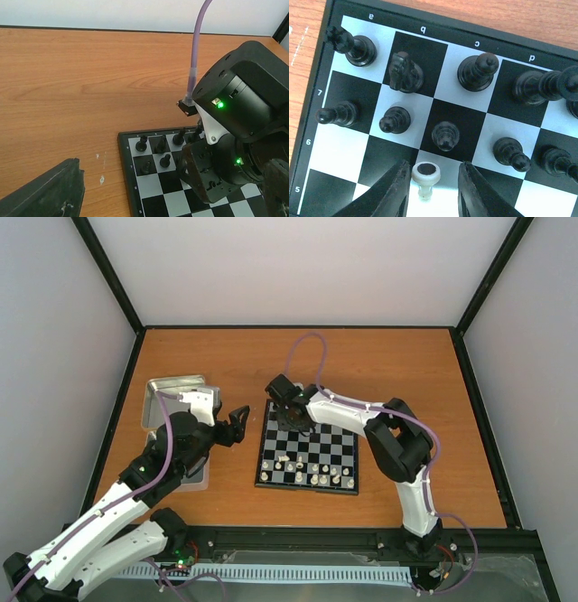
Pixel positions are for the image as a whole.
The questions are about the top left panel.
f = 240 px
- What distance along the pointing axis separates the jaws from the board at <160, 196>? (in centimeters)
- Approx. 16.2 cm
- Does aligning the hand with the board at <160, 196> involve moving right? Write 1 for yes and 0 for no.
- 0
